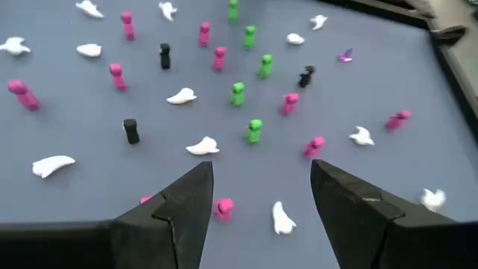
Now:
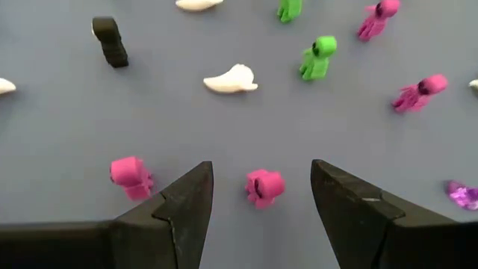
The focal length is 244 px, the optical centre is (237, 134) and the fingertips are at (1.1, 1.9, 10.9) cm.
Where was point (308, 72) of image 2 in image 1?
[249, 138]
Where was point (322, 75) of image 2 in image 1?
[258, 140]
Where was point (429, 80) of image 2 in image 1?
[314, 140]
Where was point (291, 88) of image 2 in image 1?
[240, 149]
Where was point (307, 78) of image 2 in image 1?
[250, 141]
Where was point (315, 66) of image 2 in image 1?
[252, 135]
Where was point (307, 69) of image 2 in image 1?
[249, 137]
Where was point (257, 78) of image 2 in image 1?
[218, 144]
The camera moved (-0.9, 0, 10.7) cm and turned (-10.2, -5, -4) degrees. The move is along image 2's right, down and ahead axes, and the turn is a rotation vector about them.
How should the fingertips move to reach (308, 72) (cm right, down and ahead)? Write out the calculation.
In image 1: (249, 138)
Lens distortion: small
Corrected for the turn = (249, 138) rotated by (10.2, 5, 4) degrees = (272, 96)
Shift in x = 272 - 308 = -36 px
Pixels from centre = 272 - 237 = 35 px
Depth = (focal length · move right - pixels from centre · move ahead) / shift = (244 · (-0.9) - 35 · 10.7) / (-36) = (-219.6 - 374.5) / (-36) = -594.1 / (-36) = 16.5 cm
Right of the camera = (x - centre x) · depth / focal length = (308 - 237) · 16.5 / 244 = 4.8 cm
Down from the camera = (y - centre y) · depth / focal length = (72 - 134) · 16.5 / 244 = -4.2 cm
From the fingertips = (right, down, depth) - fingertips = (4.8, -4.2, 16.5) - (1.1, 1.9, 10.9) = (3.7, -6.1, 5.6) cm
If I closed now, would that point be between the fingertips? no
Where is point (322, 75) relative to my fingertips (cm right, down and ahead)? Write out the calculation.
In image 1: (258, 140)
Lens distortion: small
Corrected for the turn = (258, 140) rotated by (10.2, 5, 4) degrees = (281, 98)
Shift in x = 281 - 322 = -41 px
Pixels from centre = 281 - 237 = 44 px
Depth = (focal length · move right - pixels from centre · move ahead) / shift = (244 · (-0.9) - 44 · 10.7) / (-41) = (-219.6 - 470.8) / (-41) = -690.4 / (-41) = 16.8 cm
Right of the camera = (x - centre x) · depth / focal length = (322 - 237) · 16.8 / 244 = 5.9 cm
Down from the camera = (y - centre y) · depth / focal length = (75 - 134) · 16.8 / 244 = -4.1 cm
From the fingertips = (right, down, depth) - fingertips = (5.9, -4.1, 16.8) - (1.1, 1.9, 10.9) = (4.8, -6.0, 5.9) cm
If I closed now, would that point be between the fingertips? no
